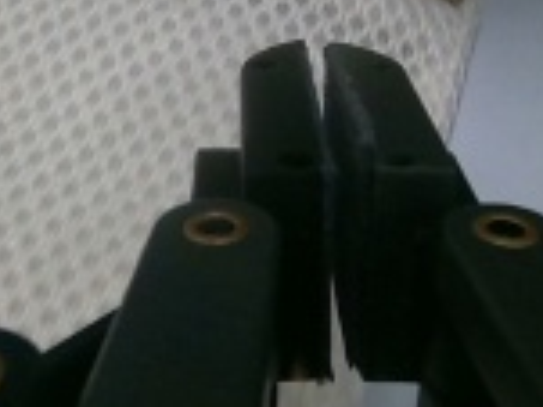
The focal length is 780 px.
Given the point at (95, 135) and the point at (217, 178), return the one farther from the camera. Tell me briefly. I think the point at (95, 135).
The point at (397, 181) vs the point at (512, 156), which is nearer the lens? Tell me briefly. the point at (397, 181)
For this image, determine the depth of the point at (88, 181). (Unit: m) No need to be exact. Tell me briefly. The depth is 0.12 m.
The point at (526, 99) — depth in m? No need to be exact. Tell me briefly. It's about 0.15 m away.
Can you tell how far the point at (66, 163) is from the camera in m? No need to be exact. Tell me briefly. About 0.12 m from the camera.
